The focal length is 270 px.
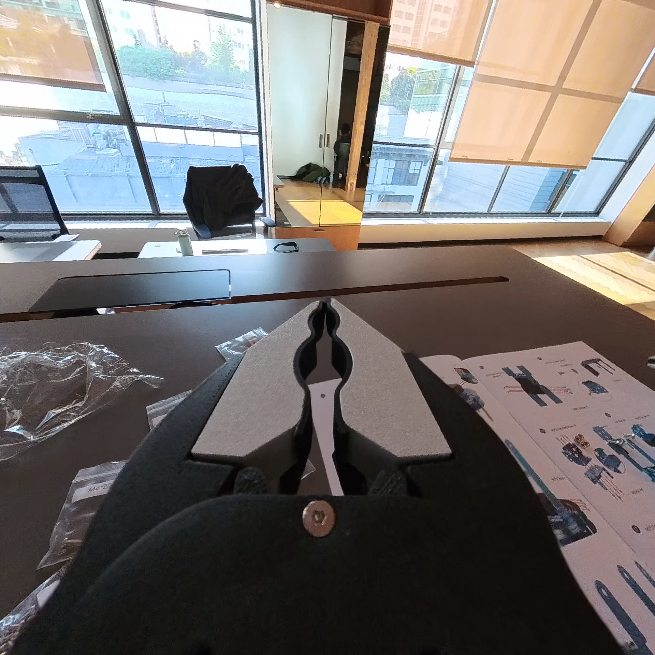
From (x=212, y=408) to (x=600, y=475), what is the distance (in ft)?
1.120

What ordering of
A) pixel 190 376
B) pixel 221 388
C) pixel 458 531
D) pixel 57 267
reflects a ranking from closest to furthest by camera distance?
pixel 458 531
pixel 221 388
pixel 190 376
pixel 57 267

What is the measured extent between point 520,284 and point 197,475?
0.646 meters

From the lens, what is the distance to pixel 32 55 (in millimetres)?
2140

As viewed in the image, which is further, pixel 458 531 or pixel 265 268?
pixel 265 268

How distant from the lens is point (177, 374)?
0.992ft

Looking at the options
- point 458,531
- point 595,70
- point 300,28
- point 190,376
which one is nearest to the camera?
point 458,531

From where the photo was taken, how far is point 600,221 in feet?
14.946

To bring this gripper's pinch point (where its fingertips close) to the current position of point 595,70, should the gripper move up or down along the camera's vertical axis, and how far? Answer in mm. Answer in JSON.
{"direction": "up", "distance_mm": 2959}

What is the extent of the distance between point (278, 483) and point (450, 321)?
33.3 centimetres

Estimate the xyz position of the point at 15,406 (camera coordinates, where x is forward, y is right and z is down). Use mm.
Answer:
(247, -281, 71)

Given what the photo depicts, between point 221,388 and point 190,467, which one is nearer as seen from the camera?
point 190,467

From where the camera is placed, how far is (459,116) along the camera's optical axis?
123.37 inches

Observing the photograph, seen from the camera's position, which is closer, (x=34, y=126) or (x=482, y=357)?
(x=482, y=357)

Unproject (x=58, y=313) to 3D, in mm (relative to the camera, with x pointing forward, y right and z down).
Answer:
(373, -365, -19)

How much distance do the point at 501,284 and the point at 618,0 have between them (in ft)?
15.709

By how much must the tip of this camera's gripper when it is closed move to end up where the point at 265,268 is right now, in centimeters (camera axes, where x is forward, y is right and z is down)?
(36.0, -11.6, -9.6)

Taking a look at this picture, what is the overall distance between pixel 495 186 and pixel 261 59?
11.628 ft

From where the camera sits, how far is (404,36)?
2.549 meters

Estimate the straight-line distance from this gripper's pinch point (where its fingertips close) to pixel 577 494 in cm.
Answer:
26.5

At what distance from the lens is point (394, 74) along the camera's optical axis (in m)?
2.892

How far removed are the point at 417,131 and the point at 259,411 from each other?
13.658ft

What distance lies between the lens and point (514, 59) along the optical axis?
2.918 m

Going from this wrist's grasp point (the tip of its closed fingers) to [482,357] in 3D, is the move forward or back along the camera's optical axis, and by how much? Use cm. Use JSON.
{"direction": "forward", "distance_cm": 20.7}

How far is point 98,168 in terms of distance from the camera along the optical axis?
2676 mm

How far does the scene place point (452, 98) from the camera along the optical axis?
3.135 m

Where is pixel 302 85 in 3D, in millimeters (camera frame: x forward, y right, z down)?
(2216, -202, -1954)
